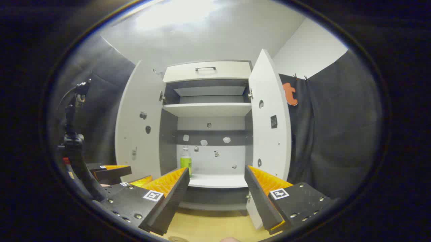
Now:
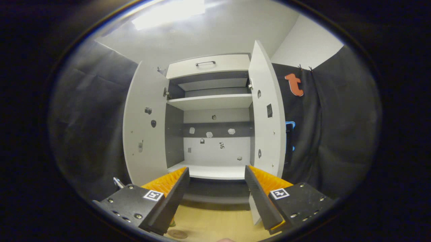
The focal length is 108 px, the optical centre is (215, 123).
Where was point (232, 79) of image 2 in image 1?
[230, 86]
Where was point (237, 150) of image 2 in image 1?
[232, 158]
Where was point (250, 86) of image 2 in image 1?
[250, 95]
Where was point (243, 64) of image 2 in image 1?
[243, 72]
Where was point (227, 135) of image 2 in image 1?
[222, 144]
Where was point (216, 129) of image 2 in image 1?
[211, 137]
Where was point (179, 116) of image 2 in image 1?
[173, 122]
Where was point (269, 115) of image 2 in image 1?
[273, 126]
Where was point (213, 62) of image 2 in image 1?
[213, 67]
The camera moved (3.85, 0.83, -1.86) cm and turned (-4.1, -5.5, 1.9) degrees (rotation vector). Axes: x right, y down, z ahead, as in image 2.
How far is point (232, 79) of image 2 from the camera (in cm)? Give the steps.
Same point in image 1: (230, 86)
Lens distortion: too large to triangulate
Depth by eye ≈ 61.7 cm
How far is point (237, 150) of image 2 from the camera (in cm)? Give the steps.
Same point in image 1: (232, 158)
Lens distortion: too large to triangulate
Depth by eye ≈ 76.1 cm
